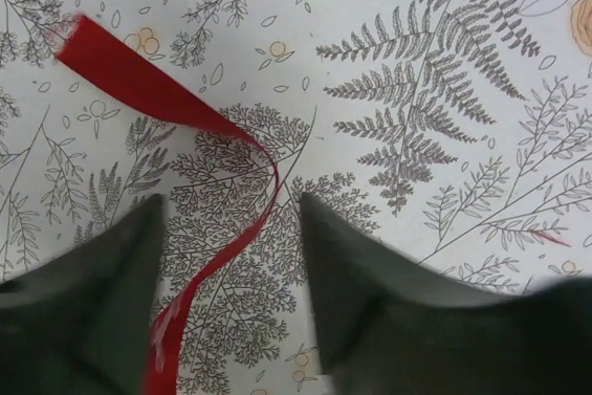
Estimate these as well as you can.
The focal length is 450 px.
<question>Does the wrapping paper @ (x=413, y=36) show up to the left of the hand in the frame? Reply YES or NO.</question>
<answer>NO</answer>
<question>In the picture, would the red ribbon @ (x=94, y=53) be moved right or left to get to the wrapping paper @ (x=413, y=36)?</question>
<answer>right</answer>
<question>Is 200 mm forward too short, in the sense that the gripper's fingertips would stop short of the red ribbon @ (x=94, y=53)? Reply YES or NO.</question>
<answer>NO</answer>
<question>Looking at this image, if the gripper moves 52 mm forward, will the fingertips stop short of the wrapping paper @ (x=413, y=36)? Reply YES or NO.</question>
<answer>YES</answer>
